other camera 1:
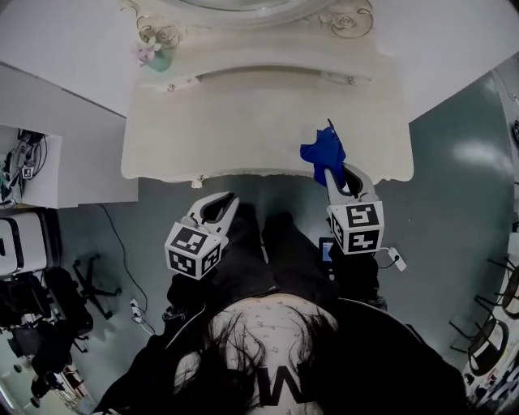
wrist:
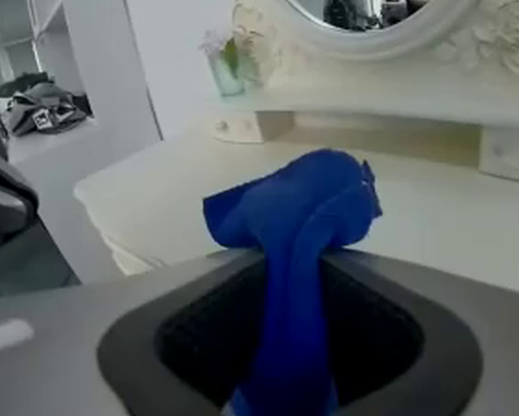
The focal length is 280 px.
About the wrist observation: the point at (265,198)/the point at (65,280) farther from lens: the point at (65,280)
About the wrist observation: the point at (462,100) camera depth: 304 mm
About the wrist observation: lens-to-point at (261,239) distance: 112 mm
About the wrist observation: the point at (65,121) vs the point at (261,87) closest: the point at (261,87)
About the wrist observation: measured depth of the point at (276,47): 511 mm
